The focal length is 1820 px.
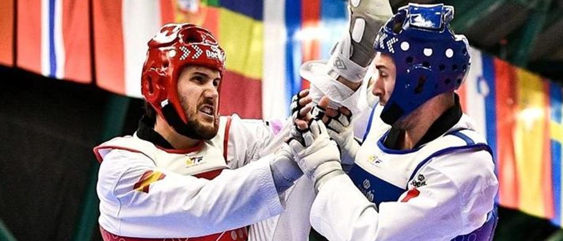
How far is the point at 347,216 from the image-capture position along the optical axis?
20.8ft

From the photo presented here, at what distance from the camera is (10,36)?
40.2 feet

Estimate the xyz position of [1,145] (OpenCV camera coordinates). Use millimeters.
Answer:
(-2172, 197, 14123)

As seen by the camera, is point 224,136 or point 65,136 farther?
point 65,136

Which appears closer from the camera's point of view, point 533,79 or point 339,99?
point 339,99

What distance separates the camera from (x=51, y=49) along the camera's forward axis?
12.6 m

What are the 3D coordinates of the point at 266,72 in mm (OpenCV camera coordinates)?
(-127, -401, 15313)

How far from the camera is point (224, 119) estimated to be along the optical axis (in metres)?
7.79

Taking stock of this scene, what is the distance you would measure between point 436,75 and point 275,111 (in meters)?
8.54

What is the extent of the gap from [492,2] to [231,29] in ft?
22.6

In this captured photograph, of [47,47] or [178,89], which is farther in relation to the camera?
[47,47]

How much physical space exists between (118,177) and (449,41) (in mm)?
1334

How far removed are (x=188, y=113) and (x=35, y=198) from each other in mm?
7709

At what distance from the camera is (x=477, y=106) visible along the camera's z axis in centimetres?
1926

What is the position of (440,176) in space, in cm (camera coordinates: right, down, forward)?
(56, 19, 635)

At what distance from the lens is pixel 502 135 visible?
783 inches

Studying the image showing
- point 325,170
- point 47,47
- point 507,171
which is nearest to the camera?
point 325,170

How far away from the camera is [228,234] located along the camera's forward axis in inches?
283

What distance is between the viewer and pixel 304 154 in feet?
21.4

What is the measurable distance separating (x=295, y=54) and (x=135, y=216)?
9.25 meters

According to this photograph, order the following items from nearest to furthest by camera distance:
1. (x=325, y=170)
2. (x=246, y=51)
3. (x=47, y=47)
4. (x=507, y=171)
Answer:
(x=325, y=170) < (x=47, y=47) < (x=246, y=51) < (x=507, y=171)

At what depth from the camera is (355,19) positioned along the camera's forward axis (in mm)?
7147

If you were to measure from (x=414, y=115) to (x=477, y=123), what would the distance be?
12595 millimetres
